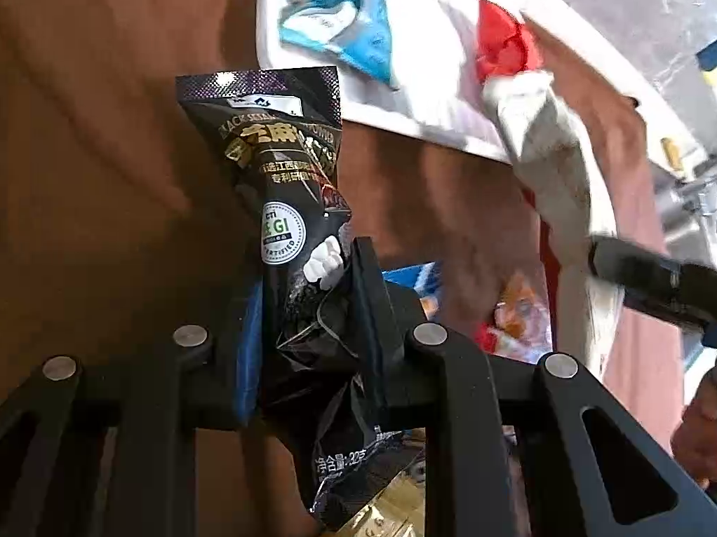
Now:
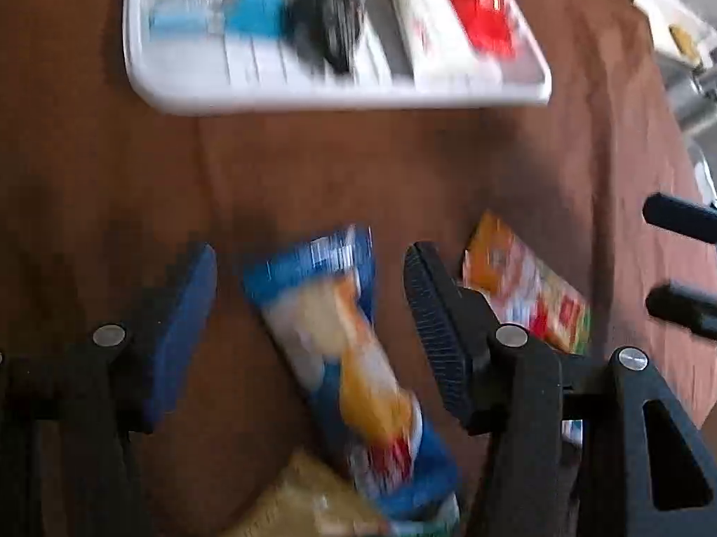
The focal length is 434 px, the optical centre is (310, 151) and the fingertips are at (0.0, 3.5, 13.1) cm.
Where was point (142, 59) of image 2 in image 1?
[279, 58]
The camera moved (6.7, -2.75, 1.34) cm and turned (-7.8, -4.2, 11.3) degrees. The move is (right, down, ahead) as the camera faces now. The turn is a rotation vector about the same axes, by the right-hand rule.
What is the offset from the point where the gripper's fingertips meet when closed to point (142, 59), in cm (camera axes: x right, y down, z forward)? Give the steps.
Same point in image 1: (279, 58)
Lens distortion: too large to triangulate
Estimated depth ≈ 19.2 cm
Right of the camera ≈ -8.0 cm
Down from the camera ≈ -4.4 cm
From the fingertips = (right, down, depth) − fingertips = (-8.0, -4.4, 19.2) − (0.0, 3.5, 13.1) = (-8.0, -7.9, 6.1) cm
Between the fingers? no
